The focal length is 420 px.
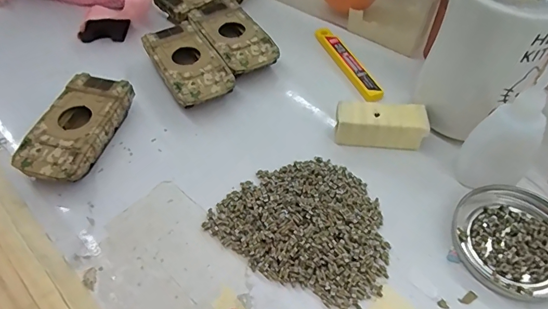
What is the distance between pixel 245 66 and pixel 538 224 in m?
0.248

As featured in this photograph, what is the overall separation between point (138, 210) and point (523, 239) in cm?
26.1

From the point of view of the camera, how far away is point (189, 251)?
272mm

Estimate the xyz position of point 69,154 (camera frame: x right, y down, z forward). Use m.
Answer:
(-0.144, 0.000, 0.294)

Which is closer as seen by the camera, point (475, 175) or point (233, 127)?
point (475, 175)

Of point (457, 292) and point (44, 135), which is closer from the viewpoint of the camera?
point (457, 292)

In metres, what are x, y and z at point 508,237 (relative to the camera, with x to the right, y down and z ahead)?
(0.155, 0.055, 0.275)

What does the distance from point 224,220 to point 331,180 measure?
8.2cm

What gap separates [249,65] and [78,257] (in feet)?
0.652

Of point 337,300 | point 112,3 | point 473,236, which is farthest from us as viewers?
point 112,3

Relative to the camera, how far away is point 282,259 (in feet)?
0.851

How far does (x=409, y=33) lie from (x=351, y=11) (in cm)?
6.1

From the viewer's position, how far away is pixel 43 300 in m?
0.247

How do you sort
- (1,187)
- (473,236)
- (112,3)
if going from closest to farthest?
(473,236)
(1,187)
(112,3)

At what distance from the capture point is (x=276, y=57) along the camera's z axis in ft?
1.213

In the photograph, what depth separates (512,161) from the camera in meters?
0.277

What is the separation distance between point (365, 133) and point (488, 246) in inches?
4.41

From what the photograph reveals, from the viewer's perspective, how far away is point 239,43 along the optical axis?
0.371 m

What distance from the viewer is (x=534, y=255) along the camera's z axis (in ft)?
0.875

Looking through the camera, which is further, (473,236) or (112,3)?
(112,3)

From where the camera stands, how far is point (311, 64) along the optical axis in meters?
0.386

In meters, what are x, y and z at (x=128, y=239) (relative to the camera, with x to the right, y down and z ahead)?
(-0.098, 0.057, 0.278)

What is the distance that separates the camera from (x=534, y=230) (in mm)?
278
